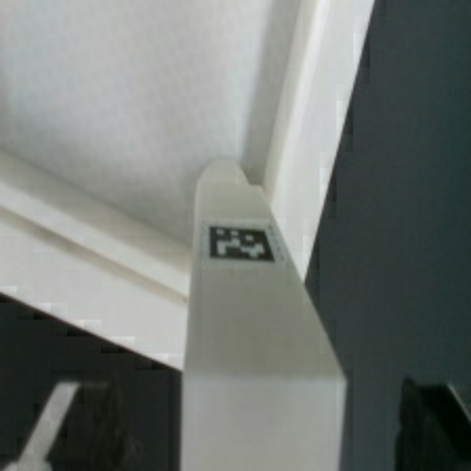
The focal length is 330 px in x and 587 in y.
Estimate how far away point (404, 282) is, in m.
0.22
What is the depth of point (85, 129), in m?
0.17
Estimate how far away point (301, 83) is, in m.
0.16
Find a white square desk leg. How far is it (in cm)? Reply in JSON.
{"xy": [263, 381], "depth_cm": 6.5}
